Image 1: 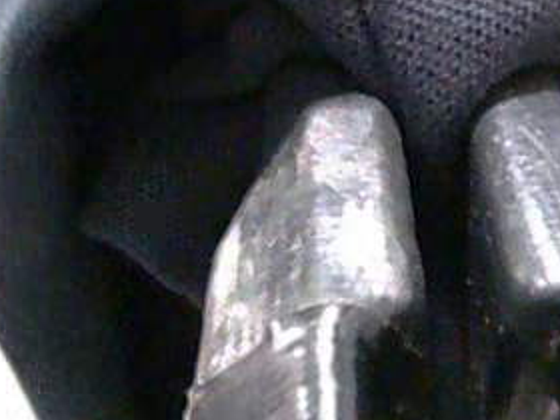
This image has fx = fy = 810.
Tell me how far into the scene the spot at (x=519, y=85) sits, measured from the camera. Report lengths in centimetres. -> 7.6
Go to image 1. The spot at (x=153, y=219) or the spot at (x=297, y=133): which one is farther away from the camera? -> spot at (x=153, y=219)
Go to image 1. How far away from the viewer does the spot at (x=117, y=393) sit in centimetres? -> 11.3
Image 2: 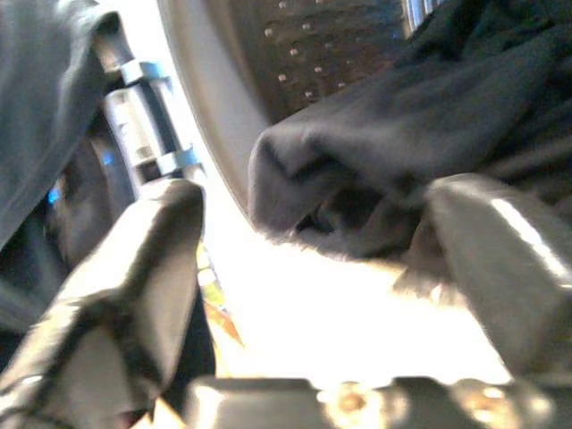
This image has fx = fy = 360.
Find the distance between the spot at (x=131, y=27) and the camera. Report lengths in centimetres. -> 29.8
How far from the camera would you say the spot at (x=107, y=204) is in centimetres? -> 32.7
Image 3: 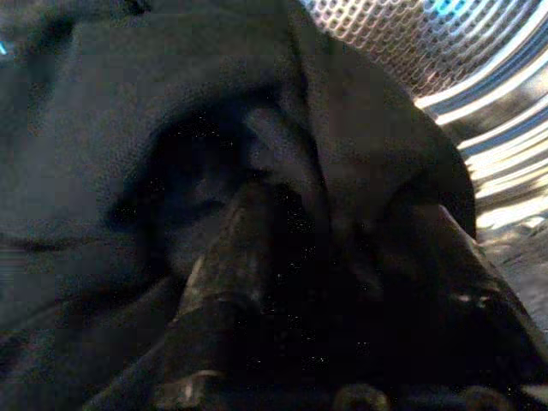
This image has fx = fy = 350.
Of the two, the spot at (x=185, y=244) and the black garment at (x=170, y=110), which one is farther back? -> spot at (x=185, y=244)
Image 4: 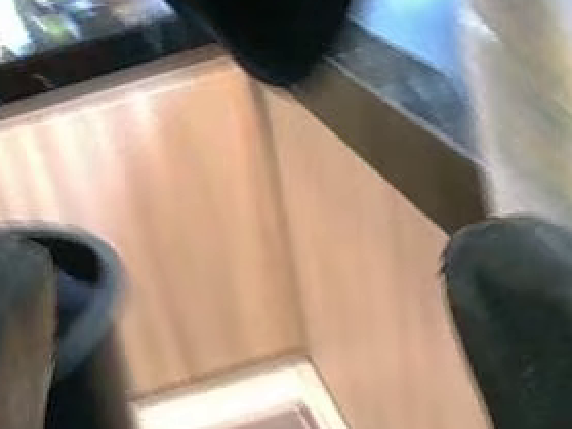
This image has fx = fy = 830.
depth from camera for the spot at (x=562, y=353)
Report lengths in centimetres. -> 7.5
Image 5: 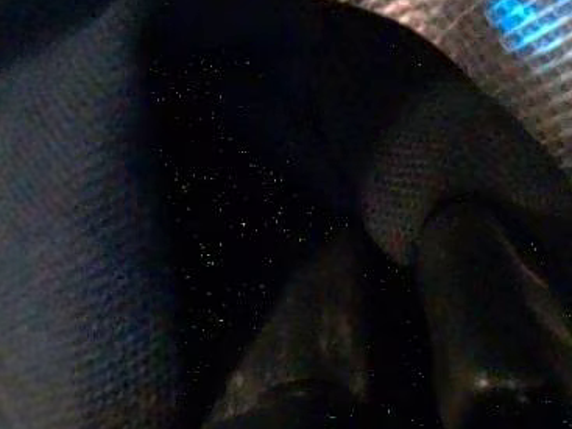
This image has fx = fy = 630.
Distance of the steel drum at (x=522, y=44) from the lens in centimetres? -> 47.8
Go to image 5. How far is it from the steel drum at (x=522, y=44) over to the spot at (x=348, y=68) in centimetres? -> 42.9
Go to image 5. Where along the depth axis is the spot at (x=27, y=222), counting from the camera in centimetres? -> 6.4
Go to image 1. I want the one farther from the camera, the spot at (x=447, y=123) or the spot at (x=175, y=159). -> spot at (x=175, y=159)
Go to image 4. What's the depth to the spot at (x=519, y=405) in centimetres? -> 8.3
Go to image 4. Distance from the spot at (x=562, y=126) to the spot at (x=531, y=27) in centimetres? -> 3.4
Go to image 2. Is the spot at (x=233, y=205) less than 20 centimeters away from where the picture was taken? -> Nope
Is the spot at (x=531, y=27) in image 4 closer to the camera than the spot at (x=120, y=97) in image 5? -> Nope
